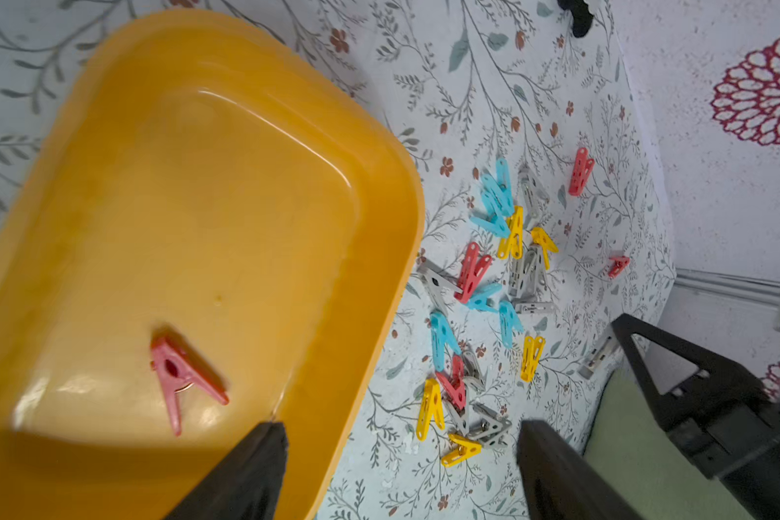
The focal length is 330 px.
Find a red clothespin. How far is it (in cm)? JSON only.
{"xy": [585, 163], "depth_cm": 43.2}
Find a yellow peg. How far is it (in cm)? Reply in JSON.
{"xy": [431, 407], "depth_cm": 32.2}
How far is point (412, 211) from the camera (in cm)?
20.8
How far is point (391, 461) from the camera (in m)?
0.316
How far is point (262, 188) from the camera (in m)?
0.205
